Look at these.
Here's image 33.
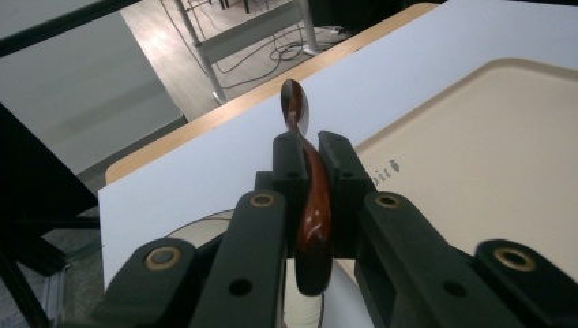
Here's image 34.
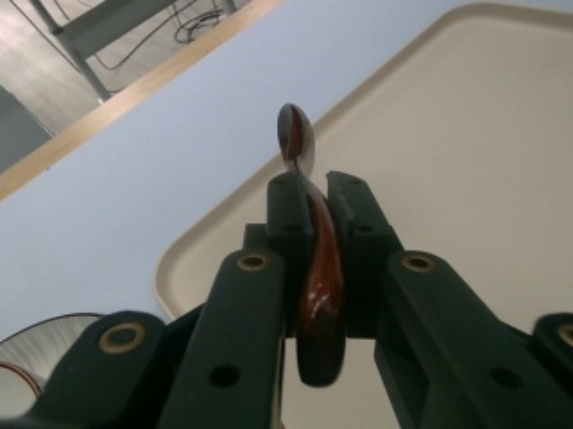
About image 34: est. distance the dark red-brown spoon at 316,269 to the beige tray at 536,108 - 269 millimetres.
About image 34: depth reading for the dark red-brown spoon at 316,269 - 85 millimetres.
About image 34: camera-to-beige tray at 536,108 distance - 273 millimetres.
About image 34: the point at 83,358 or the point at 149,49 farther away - The point at 149,49.
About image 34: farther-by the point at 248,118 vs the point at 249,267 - 285 millimetres.
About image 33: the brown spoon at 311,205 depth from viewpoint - 85 millimetres.
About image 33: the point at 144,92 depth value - 1658 millimetres.
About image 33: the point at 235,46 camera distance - 1886 millimetres.
